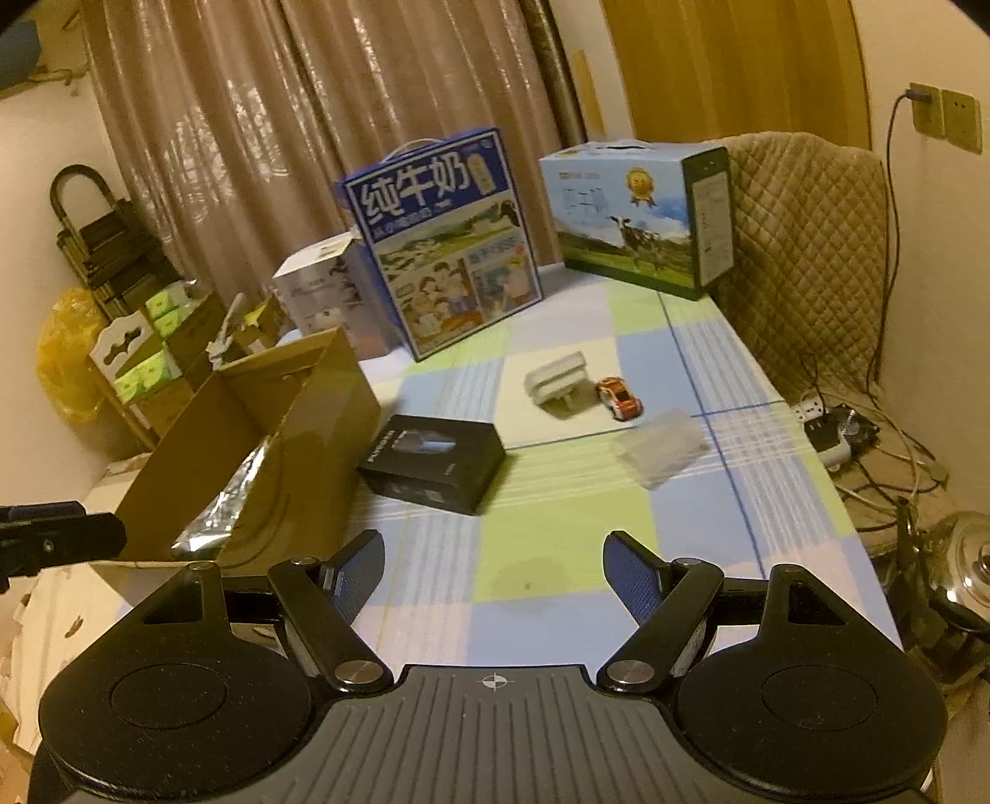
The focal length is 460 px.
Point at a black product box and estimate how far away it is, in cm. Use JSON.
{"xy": [445, 464], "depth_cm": 41.7}
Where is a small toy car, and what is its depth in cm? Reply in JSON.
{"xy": [613, 392], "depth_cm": 46.2}
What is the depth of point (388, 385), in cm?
63.6
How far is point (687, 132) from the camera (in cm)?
61.5
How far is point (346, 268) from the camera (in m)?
0.609
